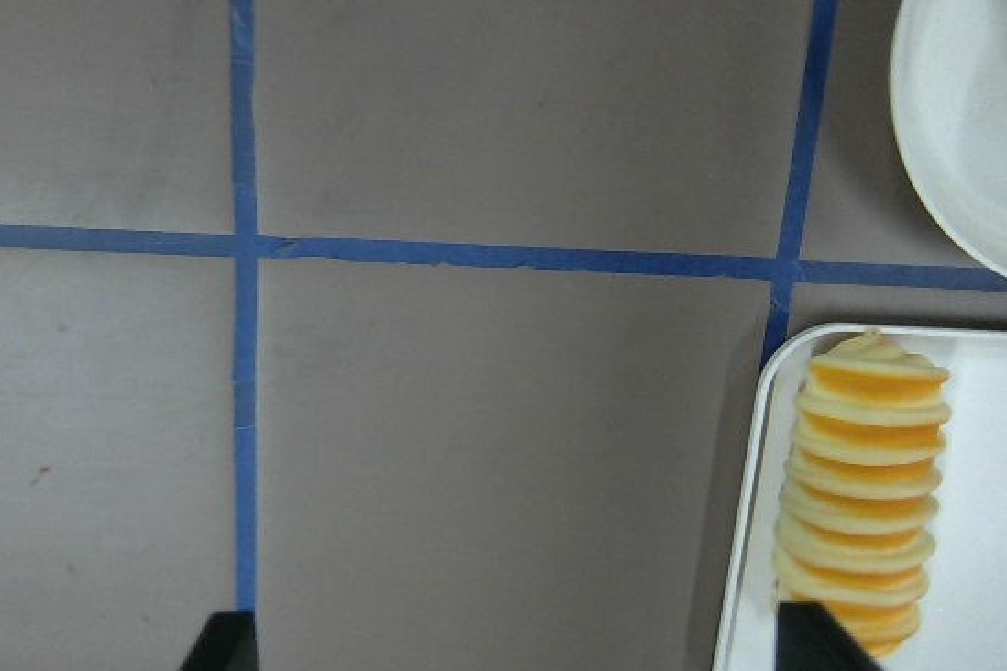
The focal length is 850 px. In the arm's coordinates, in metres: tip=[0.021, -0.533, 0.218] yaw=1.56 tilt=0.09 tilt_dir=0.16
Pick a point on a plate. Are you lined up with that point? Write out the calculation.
Plate: at (967, 655)
Where the gripper would land: (467, 346)
Offset right in the picture ≈ 0.250 m
Offset up in the picture ≈ -0.169 m
Picture right, in the arm's axes = (cos(yaw), sin(yaw)) = (cos(1.56), sin(1.56)) = (0.011, 1.000)
Picture up, in the arm's axes = (-sin(yaw), cos(yaw)) = (-1.000, 0.011)
Move = offset right * picture right + offset up * picture up = 0.250 * (0.011, 1.000) + (-0.169) * (-1.000, 0.011) = (0.172, 0.248) m
New position = tip + move = (0.021, -0.533) + (0.172, 0.248) = (0.193, -0.285) m
Length of the move = sqrt(0.172^2 + 0.248^2) = 0.302 m
Lined up (within 0.02 m)? 0.302 >= 0.02, so no
